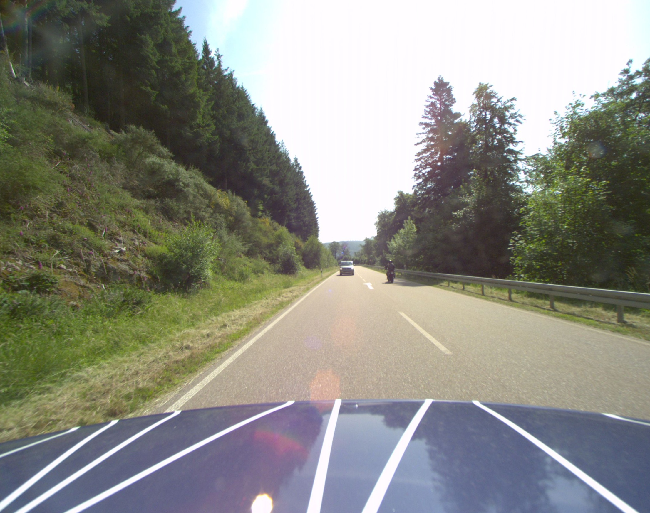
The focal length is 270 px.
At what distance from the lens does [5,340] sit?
15.3 feet

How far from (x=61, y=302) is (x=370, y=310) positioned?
8.62 m

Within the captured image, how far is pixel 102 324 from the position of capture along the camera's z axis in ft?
22.4

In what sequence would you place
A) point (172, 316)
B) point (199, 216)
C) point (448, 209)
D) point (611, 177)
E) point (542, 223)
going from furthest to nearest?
1. point (448, 209)
2. point (199, 216)
3. point (611, 177)
4. point (542, 223)
5. point (172, 316)

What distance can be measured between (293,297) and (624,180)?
1695 centimetres

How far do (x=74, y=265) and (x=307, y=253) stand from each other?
38.9 meters

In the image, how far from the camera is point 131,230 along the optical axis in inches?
514

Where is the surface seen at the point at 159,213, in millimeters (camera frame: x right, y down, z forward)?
(-9868, -2512, 16655)

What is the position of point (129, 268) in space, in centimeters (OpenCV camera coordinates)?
(-719, 47, 1027)

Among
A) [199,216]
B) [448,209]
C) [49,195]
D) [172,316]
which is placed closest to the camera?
[172,316]

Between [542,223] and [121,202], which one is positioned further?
[121,202]

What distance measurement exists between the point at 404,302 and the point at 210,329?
735 centimetres

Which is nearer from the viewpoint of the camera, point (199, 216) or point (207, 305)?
point (207, 305)

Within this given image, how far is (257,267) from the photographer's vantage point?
22.3 meters

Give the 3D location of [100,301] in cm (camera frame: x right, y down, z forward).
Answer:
(-583, 120, 727)

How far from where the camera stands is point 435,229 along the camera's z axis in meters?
26.0

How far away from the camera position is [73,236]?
9751mm

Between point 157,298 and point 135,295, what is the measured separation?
227 cm

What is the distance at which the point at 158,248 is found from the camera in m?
12.9

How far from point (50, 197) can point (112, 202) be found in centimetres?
464

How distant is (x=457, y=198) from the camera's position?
2565 cm

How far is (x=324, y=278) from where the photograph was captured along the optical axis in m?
28.4

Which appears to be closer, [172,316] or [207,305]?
[172,316]
